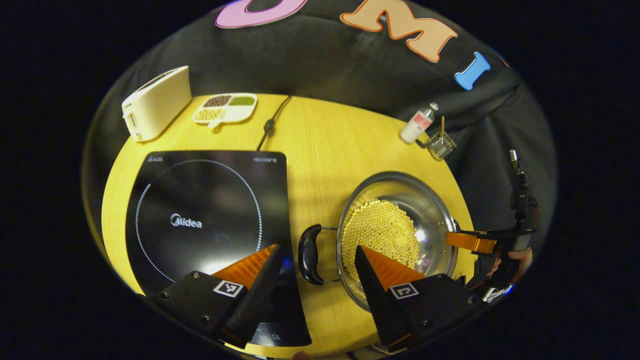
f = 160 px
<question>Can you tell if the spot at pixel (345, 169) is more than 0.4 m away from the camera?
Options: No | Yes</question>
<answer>No</answer>
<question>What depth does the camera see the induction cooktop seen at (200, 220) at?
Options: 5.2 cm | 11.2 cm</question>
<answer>11.2 cm</answer>
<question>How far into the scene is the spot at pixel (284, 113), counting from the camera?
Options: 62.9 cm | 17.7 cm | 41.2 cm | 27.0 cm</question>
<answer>27.0 cm</answer>
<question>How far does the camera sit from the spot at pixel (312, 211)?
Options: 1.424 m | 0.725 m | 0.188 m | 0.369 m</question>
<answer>0.188 m</answer>
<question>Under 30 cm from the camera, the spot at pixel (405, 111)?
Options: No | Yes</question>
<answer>No</answer>
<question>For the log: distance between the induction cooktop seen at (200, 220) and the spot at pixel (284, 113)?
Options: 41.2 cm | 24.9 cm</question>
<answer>24.9 cm</answer>
